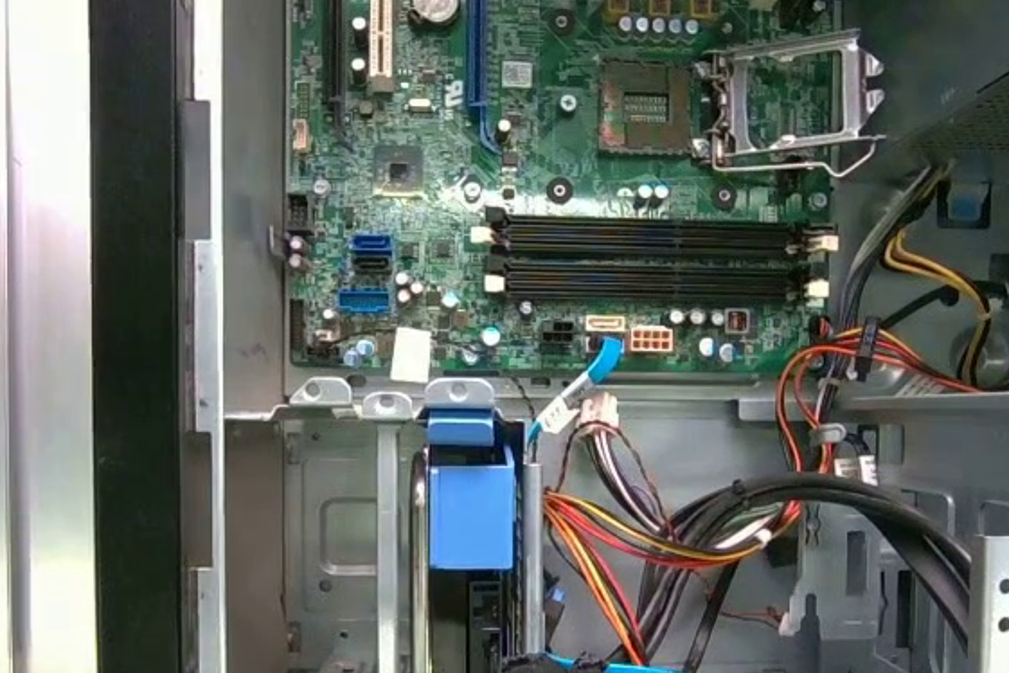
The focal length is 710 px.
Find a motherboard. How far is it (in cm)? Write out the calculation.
Location: (511, 189)
Opposite edges: (288, 183), (830, 186)
Size in the image = sqrt((830 - 288)^2 + (186 - 183)^2) = 542 px
True size: about 24.5 cm
Distance = focal length * true size / size in the image = 710 * 24.5 / 542 = 32.1 cm
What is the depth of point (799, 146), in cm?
30.7
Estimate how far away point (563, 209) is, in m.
0.319
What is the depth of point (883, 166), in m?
0.318
